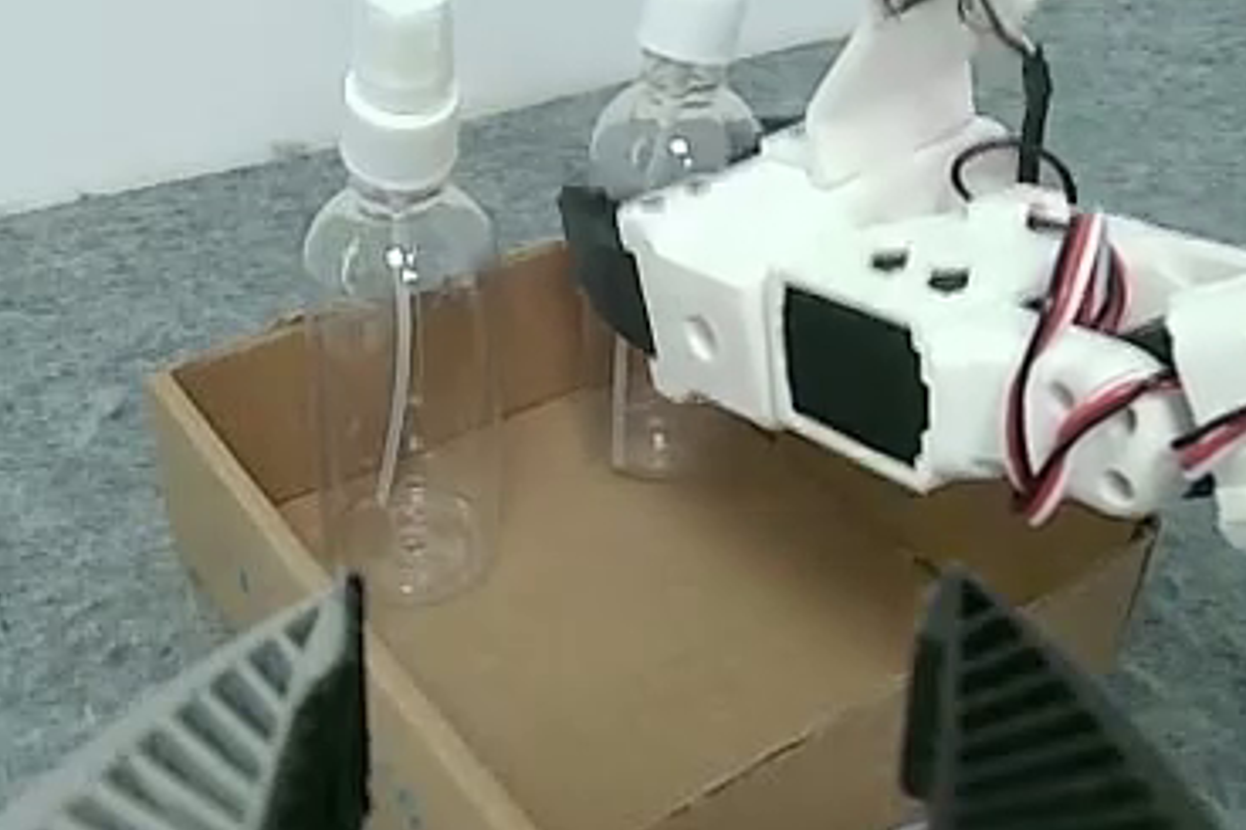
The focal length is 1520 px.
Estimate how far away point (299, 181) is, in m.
0.49
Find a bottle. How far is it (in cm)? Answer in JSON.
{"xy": [404, 249], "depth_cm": 29.9}
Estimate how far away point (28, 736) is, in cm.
31.1
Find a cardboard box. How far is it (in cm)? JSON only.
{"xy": [638, 736], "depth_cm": 31.8}
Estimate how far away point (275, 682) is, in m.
0.11
